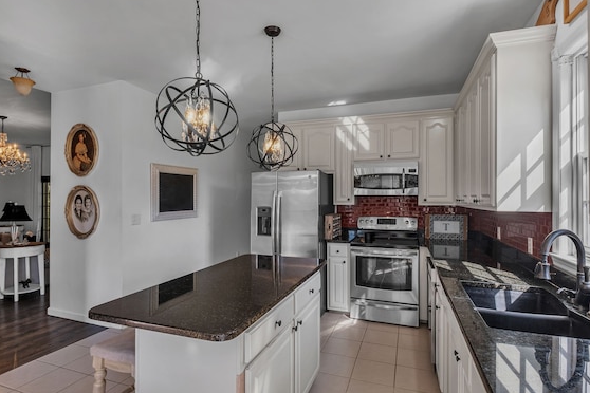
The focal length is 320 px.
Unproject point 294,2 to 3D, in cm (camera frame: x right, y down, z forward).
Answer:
(0, -127, 212)

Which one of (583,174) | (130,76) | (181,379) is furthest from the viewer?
(130,76)

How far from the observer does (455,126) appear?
3.68 m

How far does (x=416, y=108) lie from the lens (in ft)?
13.7

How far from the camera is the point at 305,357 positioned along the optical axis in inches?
82.7

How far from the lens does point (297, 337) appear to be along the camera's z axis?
194 centimetres

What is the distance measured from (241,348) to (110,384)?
6.04ft

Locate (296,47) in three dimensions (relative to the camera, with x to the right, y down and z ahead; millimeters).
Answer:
(13, -1265, 2735)

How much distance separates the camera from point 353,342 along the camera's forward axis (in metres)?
3.19

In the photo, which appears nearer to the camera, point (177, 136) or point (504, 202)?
point (504, 202)

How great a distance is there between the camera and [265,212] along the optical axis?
13.0 ft

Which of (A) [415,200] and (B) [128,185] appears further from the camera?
(A) [415,200]

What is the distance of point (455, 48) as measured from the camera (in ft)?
9.06

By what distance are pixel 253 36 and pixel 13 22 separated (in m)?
1.73

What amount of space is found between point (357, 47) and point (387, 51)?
29 centimetres

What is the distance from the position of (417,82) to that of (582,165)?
215 centimetres

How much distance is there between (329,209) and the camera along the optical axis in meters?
4.18

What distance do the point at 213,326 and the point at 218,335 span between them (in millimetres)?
76

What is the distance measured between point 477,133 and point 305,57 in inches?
62.8

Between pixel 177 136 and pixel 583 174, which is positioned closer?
pixel 583 174

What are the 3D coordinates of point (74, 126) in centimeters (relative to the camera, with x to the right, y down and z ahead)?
(-255, -81, 374)

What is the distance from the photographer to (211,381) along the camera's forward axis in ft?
4.47

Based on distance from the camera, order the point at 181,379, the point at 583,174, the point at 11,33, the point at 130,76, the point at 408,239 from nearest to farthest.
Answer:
the point at 181,379 → the point at 583,174 → the point at 11,33 → the point at 130,76 → the point at 408,239
